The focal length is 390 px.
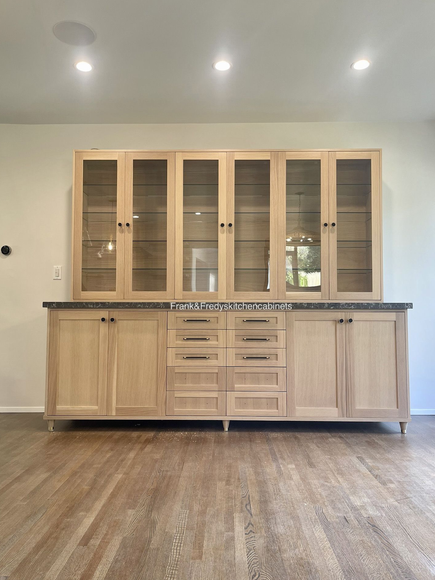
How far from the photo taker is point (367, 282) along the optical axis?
2.97m

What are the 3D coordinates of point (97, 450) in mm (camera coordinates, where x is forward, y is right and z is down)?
(2464, -763, 1021)

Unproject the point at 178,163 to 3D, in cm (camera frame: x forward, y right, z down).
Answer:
(304, -30, -99)

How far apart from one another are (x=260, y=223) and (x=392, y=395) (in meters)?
1.59

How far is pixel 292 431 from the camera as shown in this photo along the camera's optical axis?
2.87 meters

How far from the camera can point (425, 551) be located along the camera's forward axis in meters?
1.40

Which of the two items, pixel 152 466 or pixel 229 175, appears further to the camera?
pixel 229 175

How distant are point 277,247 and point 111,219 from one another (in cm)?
133

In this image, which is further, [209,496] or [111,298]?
[111,298]

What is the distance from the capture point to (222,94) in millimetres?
2968

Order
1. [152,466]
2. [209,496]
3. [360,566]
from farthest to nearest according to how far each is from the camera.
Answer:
[152,466] → [209,496] → [360,566]

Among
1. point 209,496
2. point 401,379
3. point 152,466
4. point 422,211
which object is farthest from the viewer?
point 422,211

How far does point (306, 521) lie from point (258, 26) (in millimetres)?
2536

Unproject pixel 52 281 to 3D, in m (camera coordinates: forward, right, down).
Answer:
(3.44, -1.47, -0.08)

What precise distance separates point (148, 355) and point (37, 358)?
1.24 metres

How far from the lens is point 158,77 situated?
274cm

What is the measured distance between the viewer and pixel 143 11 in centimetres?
209

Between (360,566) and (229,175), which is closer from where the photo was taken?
(360,566)

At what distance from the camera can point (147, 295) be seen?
9.81 feet

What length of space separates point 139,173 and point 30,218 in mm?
1184

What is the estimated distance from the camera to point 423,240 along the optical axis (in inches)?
134

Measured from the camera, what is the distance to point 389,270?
3404 millimetres

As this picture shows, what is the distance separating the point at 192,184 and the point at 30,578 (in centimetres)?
255
